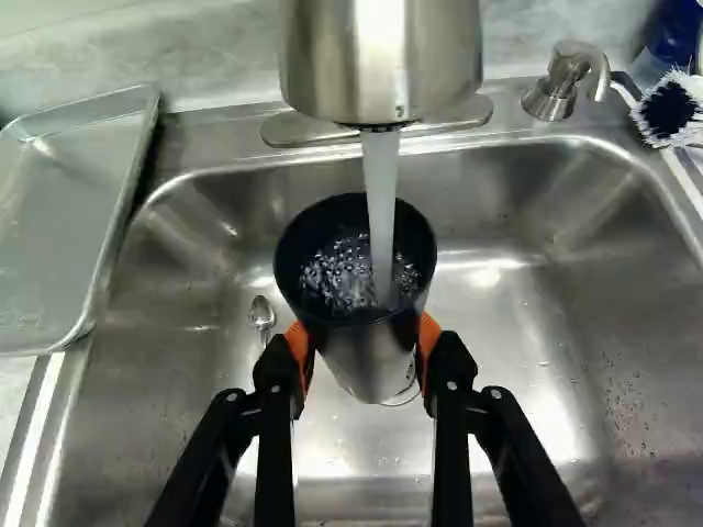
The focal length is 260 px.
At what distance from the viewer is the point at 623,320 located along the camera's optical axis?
0.962 feet

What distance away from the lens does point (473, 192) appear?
0.341m

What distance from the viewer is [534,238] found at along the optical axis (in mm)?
400

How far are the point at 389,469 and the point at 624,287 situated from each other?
35.8 centimetres

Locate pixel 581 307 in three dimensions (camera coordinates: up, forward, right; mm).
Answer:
(-45, 351, 295)

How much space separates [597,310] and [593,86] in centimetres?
25.7

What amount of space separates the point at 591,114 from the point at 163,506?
1.487ft

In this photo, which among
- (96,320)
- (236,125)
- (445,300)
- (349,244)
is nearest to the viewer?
(349,244)

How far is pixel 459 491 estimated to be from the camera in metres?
0.085

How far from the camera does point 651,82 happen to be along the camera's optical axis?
292mm

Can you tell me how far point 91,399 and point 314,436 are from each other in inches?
10.01

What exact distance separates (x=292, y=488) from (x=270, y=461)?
13 mm

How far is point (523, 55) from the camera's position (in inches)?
12.33

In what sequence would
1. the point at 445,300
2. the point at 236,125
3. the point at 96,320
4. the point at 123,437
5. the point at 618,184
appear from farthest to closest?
the point at 445,300 → the point at 236,125 → the point at 618,184 → the point at 123,437 → the point at 96,320

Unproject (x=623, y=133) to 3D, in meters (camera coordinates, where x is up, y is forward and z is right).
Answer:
(0.150, 0.271, 0.277)

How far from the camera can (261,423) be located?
0.109m

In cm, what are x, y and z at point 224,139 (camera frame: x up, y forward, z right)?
(16.1, 31.2, -16.4)

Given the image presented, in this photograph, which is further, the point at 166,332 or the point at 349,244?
the point at 166,332

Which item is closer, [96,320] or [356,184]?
[96,320]

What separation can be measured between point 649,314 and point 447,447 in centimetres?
31.0

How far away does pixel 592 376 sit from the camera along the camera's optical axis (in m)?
0.332

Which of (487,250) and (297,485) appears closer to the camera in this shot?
(297,485)

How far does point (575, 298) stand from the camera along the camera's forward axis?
361 mm
